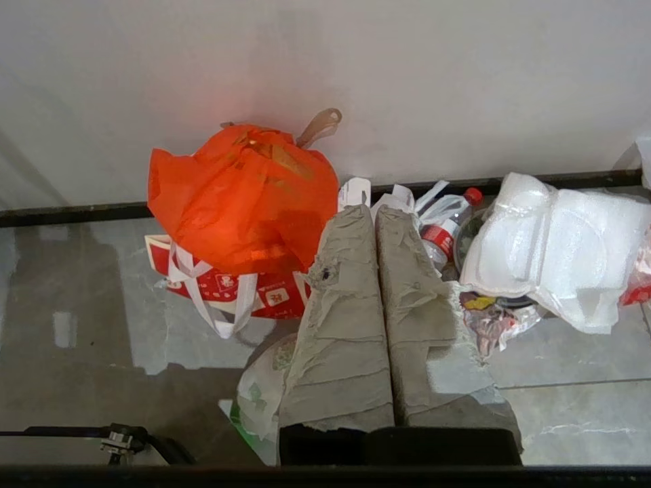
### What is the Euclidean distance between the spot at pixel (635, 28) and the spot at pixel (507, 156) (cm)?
26.7

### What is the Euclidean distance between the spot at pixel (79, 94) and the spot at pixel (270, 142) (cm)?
25.2

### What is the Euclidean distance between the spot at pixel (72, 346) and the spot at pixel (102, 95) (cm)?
45.1

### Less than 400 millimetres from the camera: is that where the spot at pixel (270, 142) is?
nope

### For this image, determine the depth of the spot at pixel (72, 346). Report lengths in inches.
30.4

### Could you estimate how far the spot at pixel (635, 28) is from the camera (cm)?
50.7

